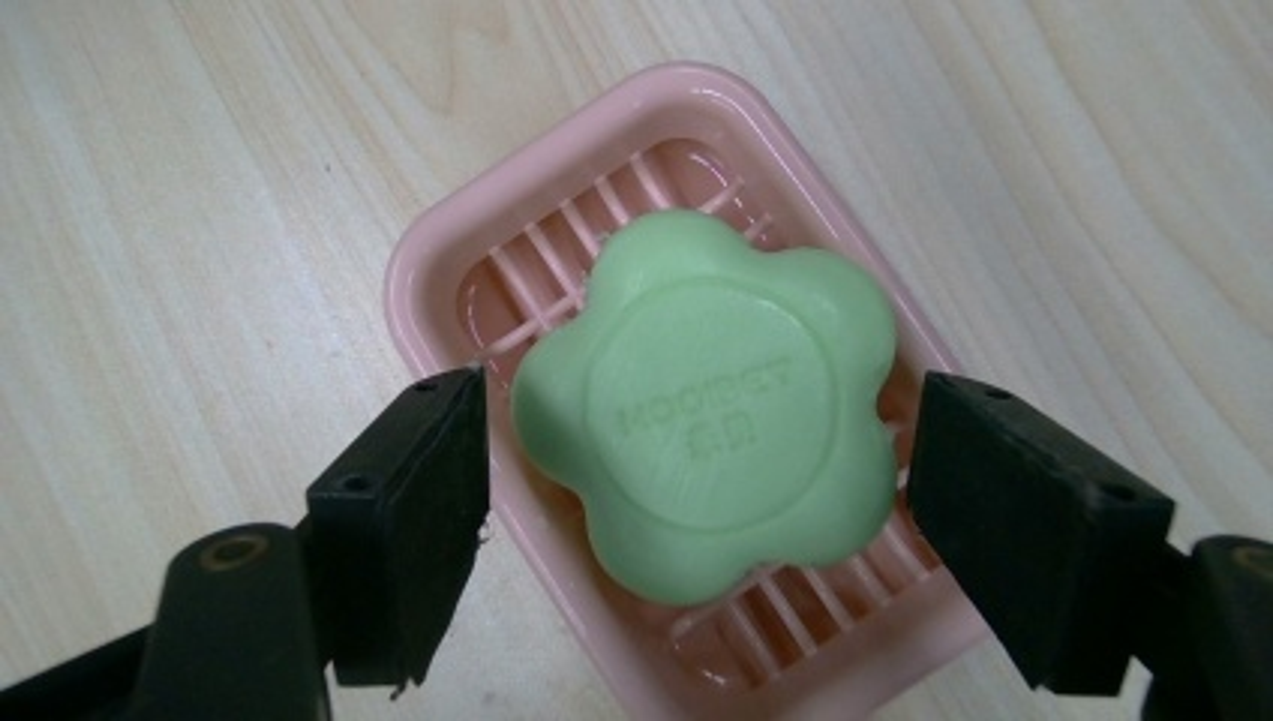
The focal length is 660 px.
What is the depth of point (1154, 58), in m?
0.151
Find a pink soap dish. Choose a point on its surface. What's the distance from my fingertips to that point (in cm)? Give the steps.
Where the fingertips would meet: pixel (687, 398), depth ~ 11.2 cm
Pink soap dish: pixel (821, 638), depth ~ 12.8 cm
Ahead = object depth - fingertip depth = 12.8 - 11.2 = 1.6 cm
Right of the fingertips ~ 2.8 cm
Down from the fingertips ~ 4.8 cm
Total distance = sqrt(ahead**2 + right**2 + down**2) = sqrt(1.6**2 + 2.8**2 + 4.8**2) = 5.8 cm
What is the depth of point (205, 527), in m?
0.157
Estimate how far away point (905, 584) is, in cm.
12.6
